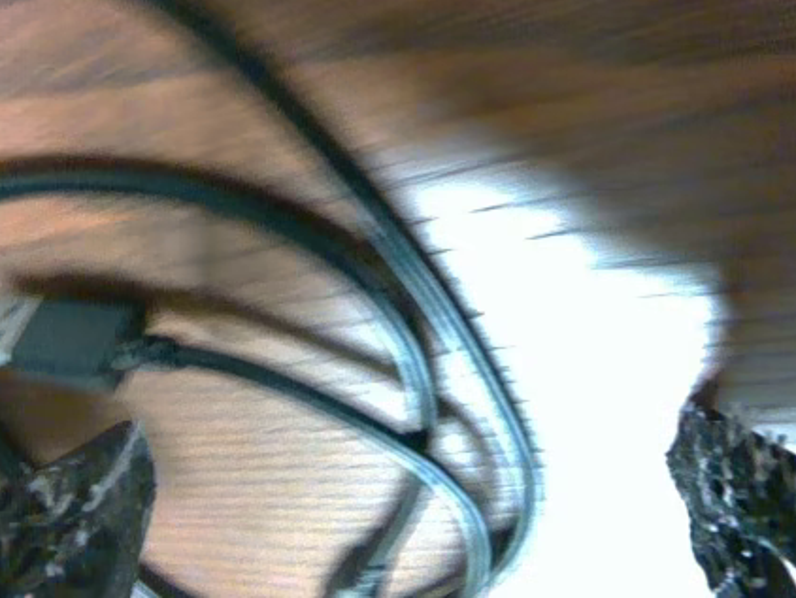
<question>If the end effector should aim straight at the plug at column 63, row 340, what in-plane move is needed?</question>
<answer>61 millimetres to the left, 13 millimetres up</answer>
<question>How far should I advance the hand so its fingertips are level with the plug at column 63, row 340?</question>
<answer>19 millimetres</answer>
